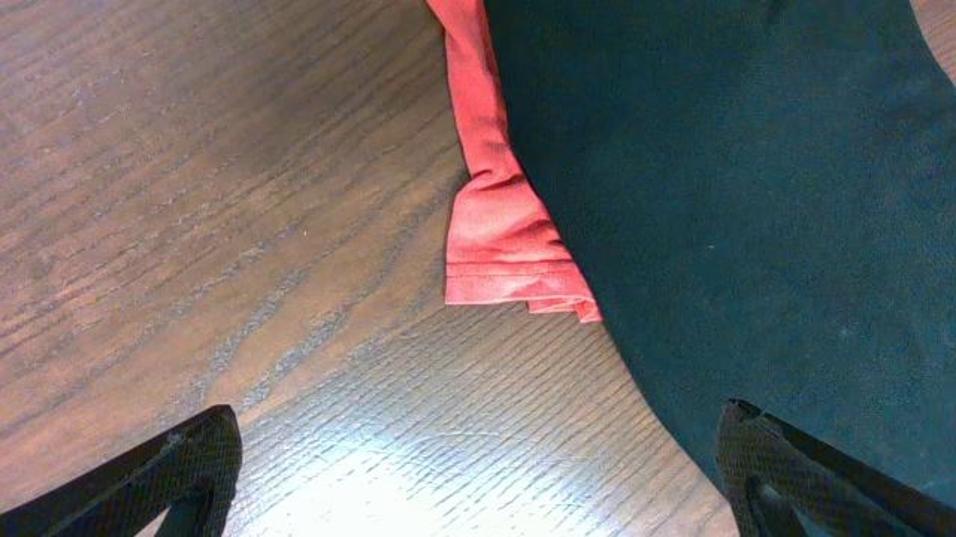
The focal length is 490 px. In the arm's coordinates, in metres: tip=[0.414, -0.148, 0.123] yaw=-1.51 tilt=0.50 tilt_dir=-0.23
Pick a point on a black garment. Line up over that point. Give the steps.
Black garment: pixel (735, 124)
Going straight down, the gripper lands at: (431, 355)
Error right in the picture ≈ 0.149 m
Error up in the picture ≈ 0.112 m
Picture right, in the arm's axes = (cos(yaw), sin(yaw)) = (cos(-1.51), sin(-1.51)) = (0.061, -0.998)
Picture up, in the arm's axes = (-sin(yaw), cos(yaw)) = (0.998, 0.061)
Move = error right × picture right + error up × picture up = 0.149 × (0.061, -0.998) + 0.112 × (0.998, 0.061) = (0.121, -0.142) m
Target = tip + move = (0.414, -0.148) + (0.121, -0.142) = (0.535, -0.290) m
Length of the move = √(0.121² + (-0.142)²) = 0.187 m
Lined up before the move (within 0.02 m)? 0.187 ≥ 0.02, so no
